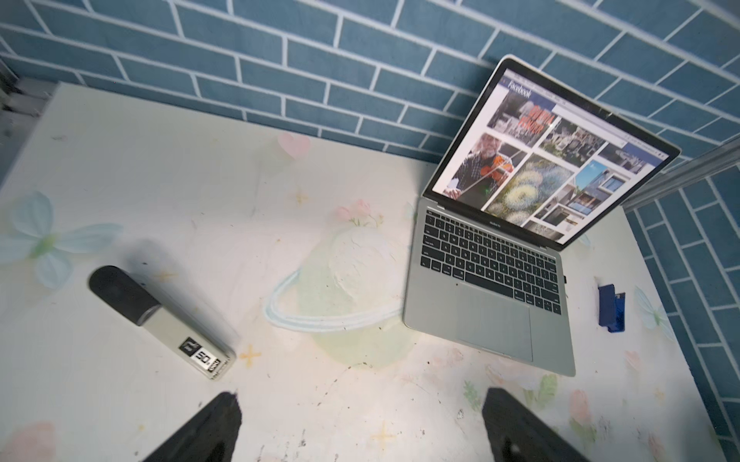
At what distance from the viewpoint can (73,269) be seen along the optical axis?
28.5cm

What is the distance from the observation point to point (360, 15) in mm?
308

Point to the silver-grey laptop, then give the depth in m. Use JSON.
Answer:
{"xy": [492, 316], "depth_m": 0.414}

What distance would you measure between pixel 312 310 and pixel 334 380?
0.084 m

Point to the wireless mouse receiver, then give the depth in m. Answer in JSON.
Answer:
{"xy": [565, 279], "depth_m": 0.498}

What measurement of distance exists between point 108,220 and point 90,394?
7.09 inches

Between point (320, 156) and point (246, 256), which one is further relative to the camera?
point (320, 156)

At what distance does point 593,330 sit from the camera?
0.474 m

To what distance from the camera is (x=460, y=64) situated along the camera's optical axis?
13.99 inches

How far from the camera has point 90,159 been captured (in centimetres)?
33.2

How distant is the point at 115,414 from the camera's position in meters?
0.254

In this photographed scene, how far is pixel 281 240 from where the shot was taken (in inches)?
14.37

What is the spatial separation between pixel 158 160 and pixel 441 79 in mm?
412

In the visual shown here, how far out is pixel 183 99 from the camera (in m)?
0.396

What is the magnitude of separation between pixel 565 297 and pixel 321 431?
1.567ft

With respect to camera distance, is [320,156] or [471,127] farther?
[320,156]

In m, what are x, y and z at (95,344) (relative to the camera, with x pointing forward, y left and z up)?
(0.268, 0.277, -0.093)

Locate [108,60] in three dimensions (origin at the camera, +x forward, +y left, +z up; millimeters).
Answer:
(345, 337, 235)

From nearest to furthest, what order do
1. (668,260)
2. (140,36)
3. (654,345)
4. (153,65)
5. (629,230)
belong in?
(140,36)
(153,65)
(654,345)
(668,260)
(629,230)
